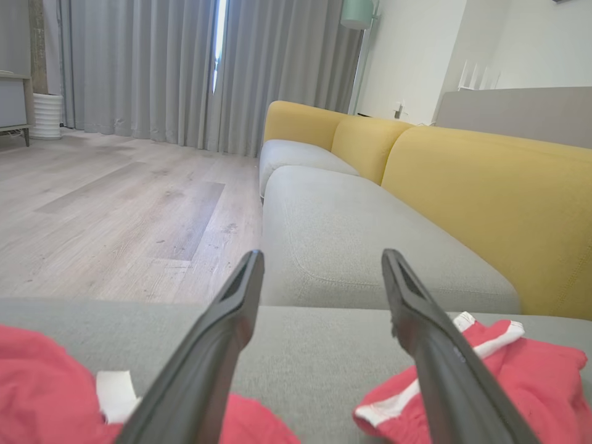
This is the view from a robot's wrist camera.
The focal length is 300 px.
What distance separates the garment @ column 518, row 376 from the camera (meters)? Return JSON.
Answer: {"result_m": 0.275}
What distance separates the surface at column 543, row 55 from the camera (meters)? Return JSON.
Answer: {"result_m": 1.333}
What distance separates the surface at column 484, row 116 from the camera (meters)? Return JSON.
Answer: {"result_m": 1.340}
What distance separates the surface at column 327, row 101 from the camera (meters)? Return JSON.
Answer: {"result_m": 3.386}
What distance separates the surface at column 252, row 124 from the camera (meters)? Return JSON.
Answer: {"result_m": 3.388}
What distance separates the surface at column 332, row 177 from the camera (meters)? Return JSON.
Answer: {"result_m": 1.311}
